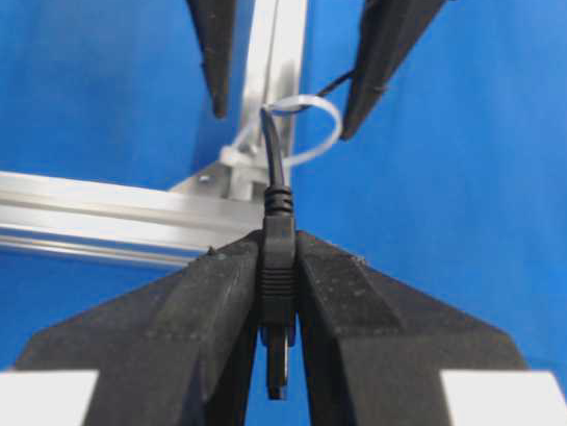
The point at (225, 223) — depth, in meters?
0.315 meters
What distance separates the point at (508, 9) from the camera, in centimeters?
45.6 centimeters
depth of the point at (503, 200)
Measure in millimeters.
375 millimeters
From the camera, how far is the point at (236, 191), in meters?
0.326 meters
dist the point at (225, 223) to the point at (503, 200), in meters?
0.163 meters
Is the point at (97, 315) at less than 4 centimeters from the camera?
nope
